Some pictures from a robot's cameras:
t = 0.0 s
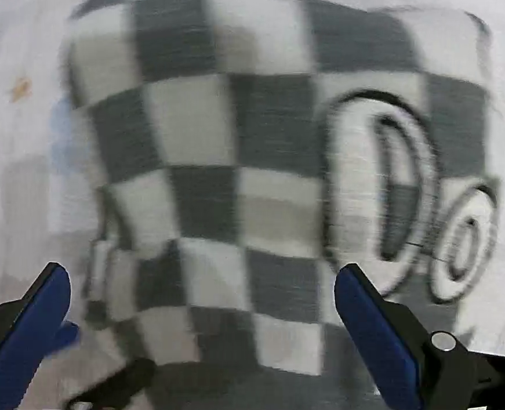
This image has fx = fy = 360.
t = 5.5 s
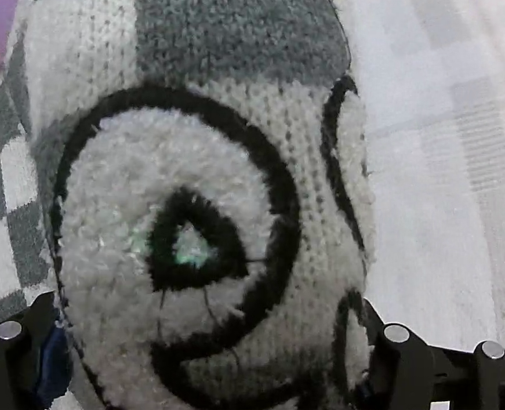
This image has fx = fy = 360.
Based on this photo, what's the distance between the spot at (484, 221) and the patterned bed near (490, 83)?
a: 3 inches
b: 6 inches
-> b
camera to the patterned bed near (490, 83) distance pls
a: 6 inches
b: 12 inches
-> b
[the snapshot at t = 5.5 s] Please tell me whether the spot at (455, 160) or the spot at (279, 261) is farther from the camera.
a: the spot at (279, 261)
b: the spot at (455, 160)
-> b
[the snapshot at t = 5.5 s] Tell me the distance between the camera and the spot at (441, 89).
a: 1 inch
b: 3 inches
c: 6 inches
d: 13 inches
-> d
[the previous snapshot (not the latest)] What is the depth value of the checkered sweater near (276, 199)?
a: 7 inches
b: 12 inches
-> b
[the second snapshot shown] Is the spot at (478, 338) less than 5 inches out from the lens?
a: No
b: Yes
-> a
